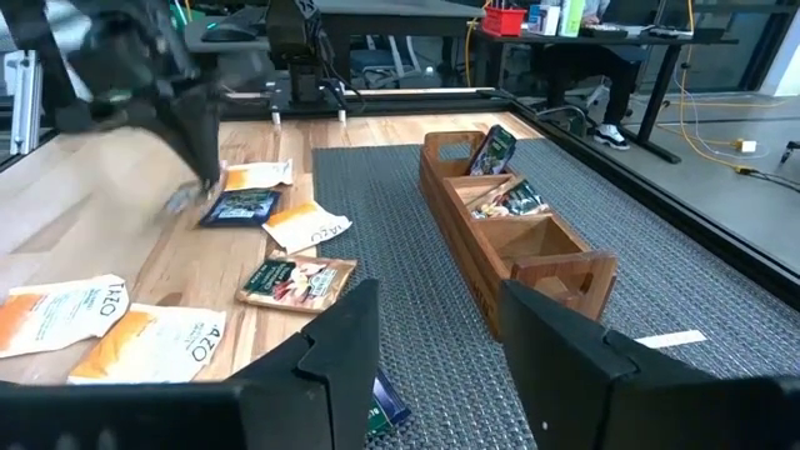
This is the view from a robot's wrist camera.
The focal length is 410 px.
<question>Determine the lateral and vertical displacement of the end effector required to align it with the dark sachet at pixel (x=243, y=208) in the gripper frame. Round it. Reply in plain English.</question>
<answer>The in-plane displacement from the gripper axis to the dark sachet at pixel (x=243, y=208) amounts to 0.18 metres left and 0.07 metres down.</answer>
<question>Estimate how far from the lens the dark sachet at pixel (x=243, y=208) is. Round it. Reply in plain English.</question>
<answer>Judging by eye, the dark sachet at pixel (x=243, y=208) is 0.41 metres from the camera.</answer>
